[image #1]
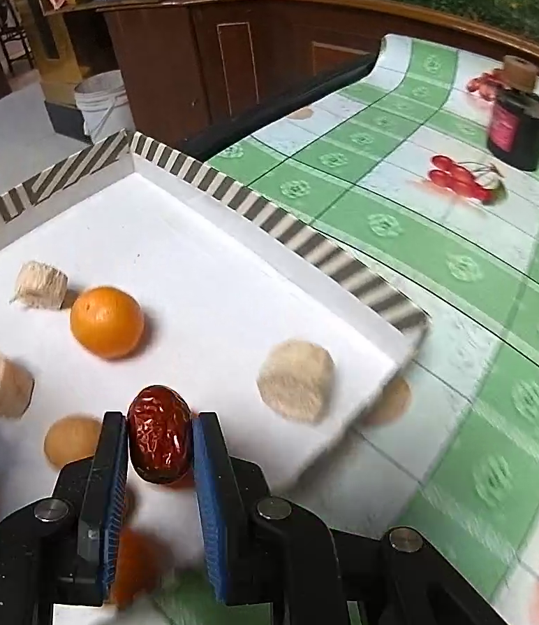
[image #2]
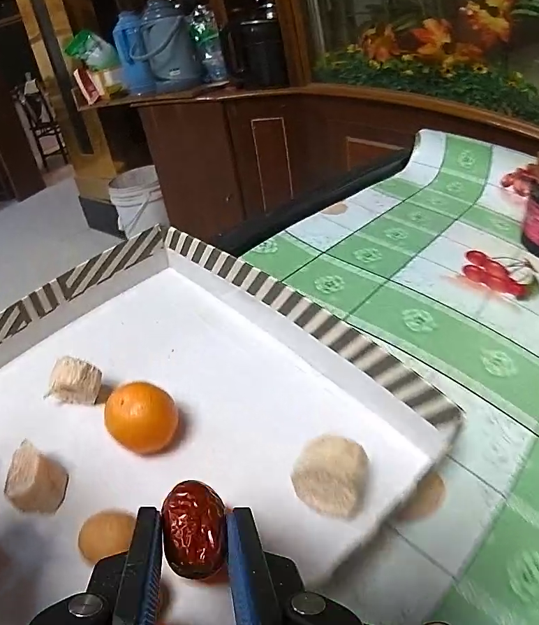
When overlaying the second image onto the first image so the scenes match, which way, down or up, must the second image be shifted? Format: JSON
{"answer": "up"}
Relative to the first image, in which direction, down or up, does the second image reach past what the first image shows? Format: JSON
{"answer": "up"}
